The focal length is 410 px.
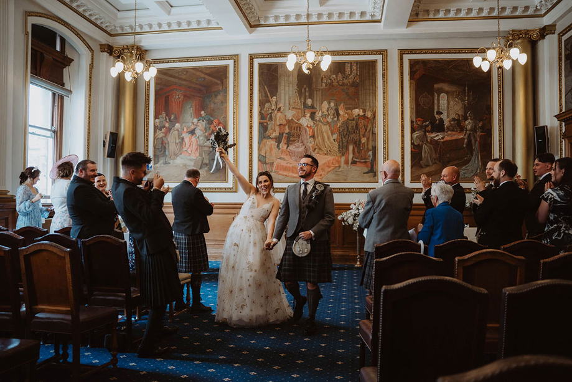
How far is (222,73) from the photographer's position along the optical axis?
9.70 metres

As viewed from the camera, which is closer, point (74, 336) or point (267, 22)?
point (74, 336)

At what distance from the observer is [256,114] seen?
31.3 ft

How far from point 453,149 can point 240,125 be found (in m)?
4.79

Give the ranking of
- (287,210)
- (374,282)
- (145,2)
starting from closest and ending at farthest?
(374,282) → (287,210) → (145,2)

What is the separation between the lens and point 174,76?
389 inches

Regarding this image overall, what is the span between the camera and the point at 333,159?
9.28 metres

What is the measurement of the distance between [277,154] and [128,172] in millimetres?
6139

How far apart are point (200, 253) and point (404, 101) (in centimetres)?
615

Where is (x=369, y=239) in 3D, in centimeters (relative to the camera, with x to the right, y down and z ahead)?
(86, 50, 428)

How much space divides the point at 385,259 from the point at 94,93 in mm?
8853

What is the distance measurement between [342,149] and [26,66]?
6.34 m

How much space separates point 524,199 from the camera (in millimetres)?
4172

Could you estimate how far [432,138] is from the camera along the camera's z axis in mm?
9094

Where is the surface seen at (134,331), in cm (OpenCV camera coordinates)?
(-157, 145, 430)

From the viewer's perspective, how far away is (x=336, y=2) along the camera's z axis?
874 cm

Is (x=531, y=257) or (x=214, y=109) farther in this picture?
(x=214, y=109)

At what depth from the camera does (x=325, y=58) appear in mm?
7109

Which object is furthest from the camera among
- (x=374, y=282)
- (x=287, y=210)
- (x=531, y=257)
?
(x=287, y=210)

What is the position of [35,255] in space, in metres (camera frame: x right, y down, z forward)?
(-1.76, 0.46, 2.91)

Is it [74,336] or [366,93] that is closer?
[74,336]

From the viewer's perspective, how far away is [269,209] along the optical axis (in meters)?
4.83

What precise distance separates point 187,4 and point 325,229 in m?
7.09
